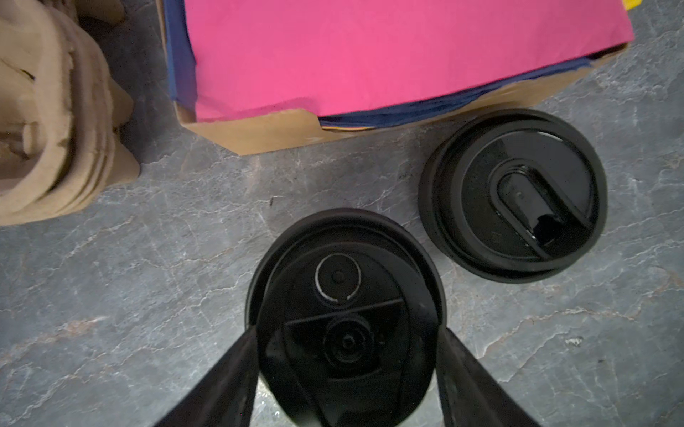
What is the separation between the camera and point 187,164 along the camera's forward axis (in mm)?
171

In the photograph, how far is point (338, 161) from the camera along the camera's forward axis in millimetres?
166

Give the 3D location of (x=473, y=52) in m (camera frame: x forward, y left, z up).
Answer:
(0.115, -0.061, 0.069)

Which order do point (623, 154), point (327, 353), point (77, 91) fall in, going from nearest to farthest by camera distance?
point (327, 353) → point (77, 91) → point (623, 154)

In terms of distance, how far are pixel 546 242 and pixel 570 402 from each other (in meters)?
0.12

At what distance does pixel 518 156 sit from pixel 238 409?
153mm

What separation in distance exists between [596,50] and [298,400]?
7.26 inches

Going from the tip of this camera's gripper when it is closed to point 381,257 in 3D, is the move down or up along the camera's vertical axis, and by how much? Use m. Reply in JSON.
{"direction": "up", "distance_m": 0.032}

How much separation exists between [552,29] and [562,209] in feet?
0.26

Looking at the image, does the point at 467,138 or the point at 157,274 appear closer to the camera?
the point at 467,138

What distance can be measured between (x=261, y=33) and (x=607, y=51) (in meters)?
0.16

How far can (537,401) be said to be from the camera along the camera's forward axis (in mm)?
158

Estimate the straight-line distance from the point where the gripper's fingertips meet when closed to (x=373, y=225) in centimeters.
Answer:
4.5

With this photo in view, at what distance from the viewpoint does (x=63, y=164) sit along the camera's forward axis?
11.3 cm

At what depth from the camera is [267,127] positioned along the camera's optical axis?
0.407 feet

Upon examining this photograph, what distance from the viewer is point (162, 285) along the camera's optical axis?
170 mm

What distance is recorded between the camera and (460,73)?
116mm

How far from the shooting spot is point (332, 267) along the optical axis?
9.0 centimetres

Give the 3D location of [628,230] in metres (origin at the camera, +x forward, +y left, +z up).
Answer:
(0.159, -0.187, -0.016)

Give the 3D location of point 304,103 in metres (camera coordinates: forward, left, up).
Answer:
(0.118, 0.020, 0.047)

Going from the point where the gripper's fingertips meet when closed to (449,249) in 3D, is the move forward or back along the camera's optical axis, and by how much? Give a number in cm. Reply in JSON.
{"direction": "forward", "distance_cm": 4.2}

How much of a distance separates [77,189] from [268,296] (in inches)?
4.55

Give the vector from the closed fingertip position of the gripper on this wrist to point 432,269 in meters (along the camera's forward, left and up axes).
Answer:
(0.005, -0.037, 0.026)

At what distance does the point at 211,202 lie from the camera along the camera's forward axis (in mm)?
169

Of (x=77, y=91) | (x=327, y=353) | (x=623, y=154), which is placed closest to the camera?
(x=327, y=353)

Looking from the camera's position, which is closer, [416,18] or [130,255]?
[416,18]
